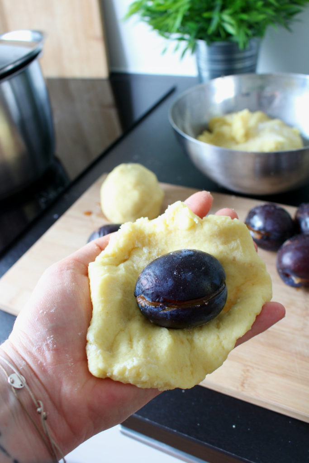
<question>How far apart, point to point, are the dough ball at (156, 343) and the plum skin at (181, 289)? Use a full sentence.</question>
<answer>The actual distance between the dough ball at (156, 343) and the plum skin at (181, 289) is close to 0.033 m.</answer>
<question>Please work out how wide the plum skin at (181, 289) is. Use a full sentence.</question>
<answer>Width-wise, the plum skin at (181, 289) comes in at 0.039 m.</answer>
<question>How wide is the dough ball at (156, 343), for grasping purposes? Use a full sentence.</question>
<answer>Edge to edge, the dough ball at (156, 343) spans 0.088 m.</answer>
<question>What depth does the camera see the dough ball at (156, 343) at? Use a full sentence.</question>
<answer>The photo places the dough ball at (156, 343) at a depth of 0.280 m.</answer>
<question>Find the depth of the plum skin at (181, 289). Use a full sentence.</question>
<answer>The range from the camera to the plum skin at (181, 289) is 0.270 m.</answer>
